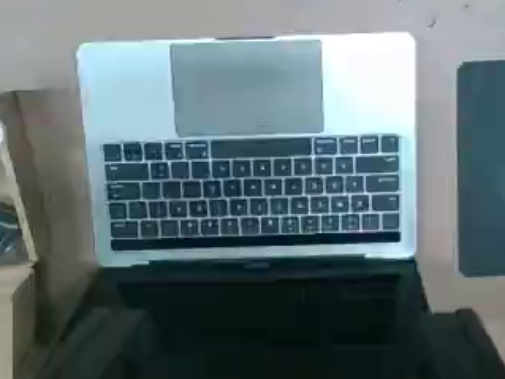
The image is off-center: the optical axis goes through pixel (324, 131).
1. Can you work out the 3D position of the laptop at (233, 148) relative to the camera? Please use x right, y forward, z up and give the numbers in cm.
(-8.4, 56.6, -1.5)
